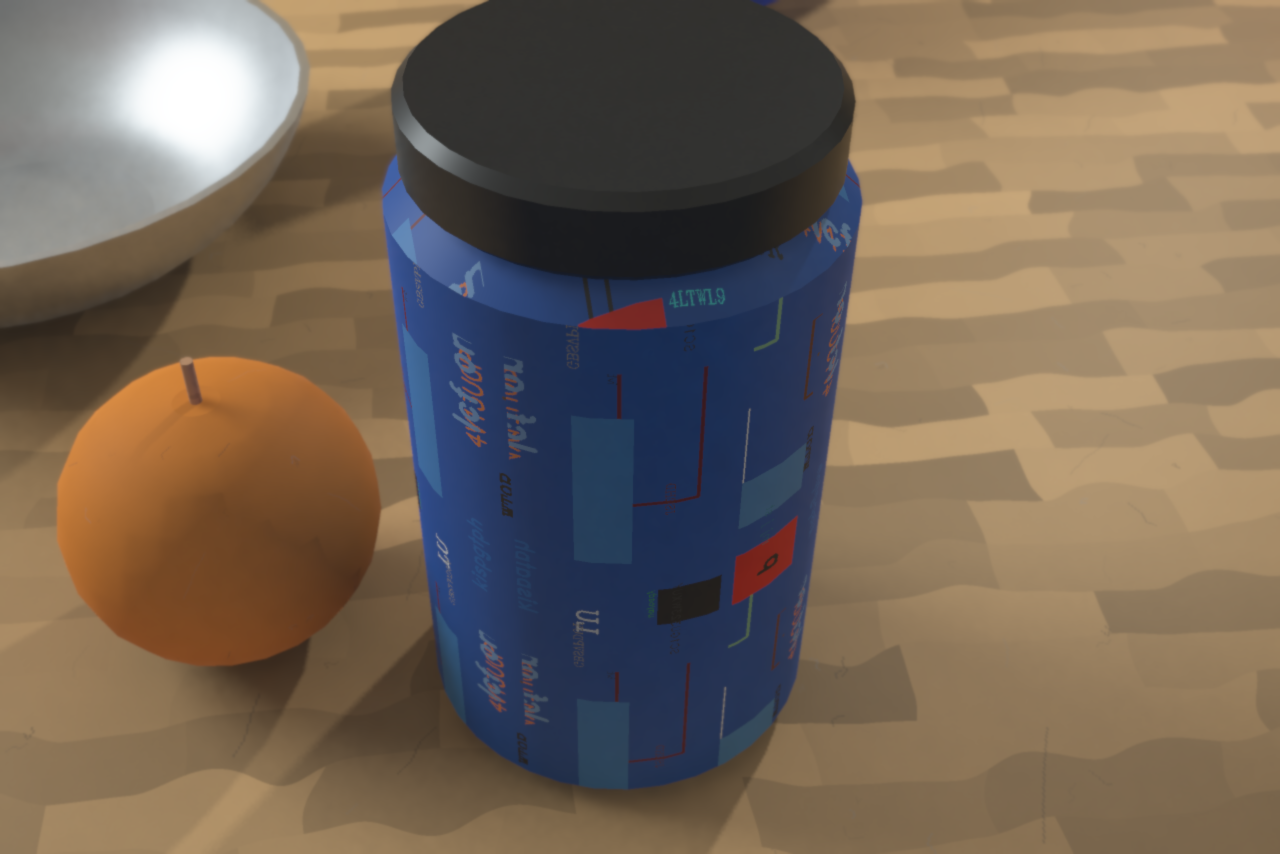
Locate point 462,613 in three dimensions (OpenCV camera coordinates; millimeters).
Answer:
(-33, 35, 269)

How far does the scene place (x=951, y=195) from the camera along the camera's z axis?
46.1 cm

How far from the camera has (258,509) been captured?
0.910 feet

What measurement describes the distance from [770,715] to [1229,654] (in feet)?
0.356

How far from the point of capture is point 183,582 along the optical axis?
0.904 ft

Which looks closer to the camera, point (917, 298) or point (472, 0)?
point (917, 298)

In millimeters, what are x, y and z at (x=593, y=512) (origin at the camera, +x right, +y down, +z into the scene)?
(-8, 14, 233)

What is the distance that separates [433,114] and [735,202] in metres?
0.048

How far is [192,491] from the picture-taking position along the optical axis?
0.900 feet

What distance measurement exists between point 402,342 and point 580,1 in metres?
0.065

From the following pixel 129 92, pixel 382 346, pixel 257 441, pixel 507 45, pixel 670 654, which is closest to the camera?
pixel 507 45

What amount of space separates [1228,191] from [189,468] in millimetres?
346

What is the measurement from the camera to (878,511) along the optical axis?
1.155ft

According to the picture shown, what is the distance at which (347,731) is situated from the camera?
301mm

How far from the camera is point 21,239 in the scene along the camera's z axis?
0.427 meters

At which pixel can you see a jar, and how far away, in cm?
[620, 366], 21.3 cm

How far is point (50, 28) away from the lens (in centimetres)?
47.3

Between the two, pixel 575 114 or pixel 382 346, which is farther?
pixel 382 346
